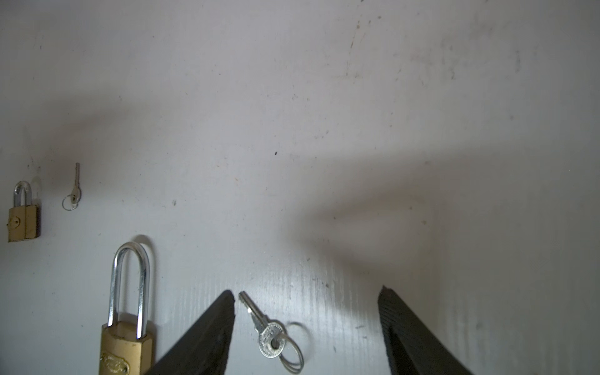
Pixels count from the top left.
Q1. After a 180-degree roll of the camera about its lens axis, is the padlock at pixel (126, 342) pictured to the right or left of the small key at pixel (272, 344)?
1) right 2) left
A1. 1

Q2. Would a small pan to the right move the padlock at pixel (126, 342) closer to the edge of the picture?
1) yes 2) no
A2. 1

